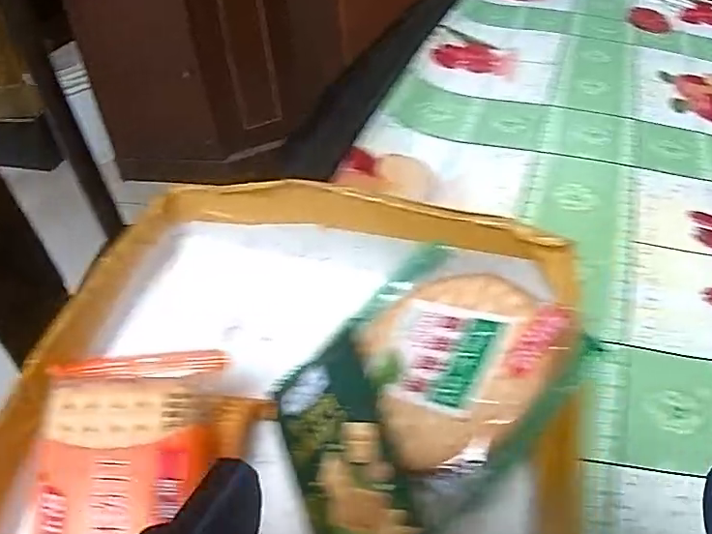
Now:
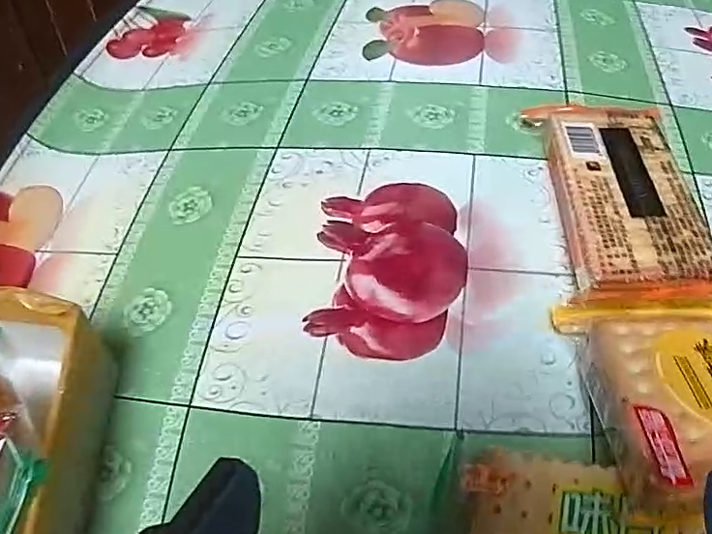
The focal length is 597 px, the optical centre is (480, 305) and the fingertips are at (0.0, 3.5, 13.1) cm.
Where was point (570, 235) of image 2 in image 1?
out of view
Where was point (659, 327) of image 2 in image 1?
out of view
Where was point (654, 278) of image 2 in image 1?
out of view
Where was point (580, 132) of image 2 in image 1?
out of view
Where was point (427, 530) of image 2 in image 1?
out of view
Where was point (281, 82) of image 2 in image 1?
[615, 117]
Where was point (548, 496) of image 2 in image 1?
out of view
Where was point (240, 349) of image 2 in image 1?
[657, 308]
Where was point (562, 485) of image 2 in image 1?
out of view
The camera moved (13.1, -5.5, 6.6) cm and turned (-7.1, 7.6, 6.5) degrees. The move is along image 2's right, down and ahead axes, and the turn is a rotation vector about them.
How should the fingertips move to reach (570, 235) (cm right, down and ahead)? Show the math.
In image 1: out of view, so can't triangulate
Estimated depth ≈ 23.0 cm
Right of the camera = (x - centre x) · depth / focal length = (570 - 480) · 23.0 / 597 = 3.5 cm
Down from the camera = (y - centre y) · depth / focal length = (235 - 305) · 23.0 / 597 = -2.7 cm
Offset = (right, down, depth) - fingertips = (3.5, -2.7, 23.0) - (0.0, 3.5, 13.1) = (3.5, -6.2, 9.9) cm
Would closing now pinch that exact spot? no
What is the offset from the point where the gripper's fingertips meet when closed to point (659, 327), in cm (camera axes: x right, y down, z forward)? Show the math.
In image 1: out of view, so can't triangulate
Estimated depth ≈ 19.9 cm
Right of the camera ≈ 6.2 cm
Down from the camera ≈ 0.7 cm
Offset = (right, down, depth) - fingertips = (6.2, 0.7, 19.9) - (0.0, 3.5, 13.1) = (6.2, -2.8, 6.8) cm
Would closing now pinch that exact spot? no
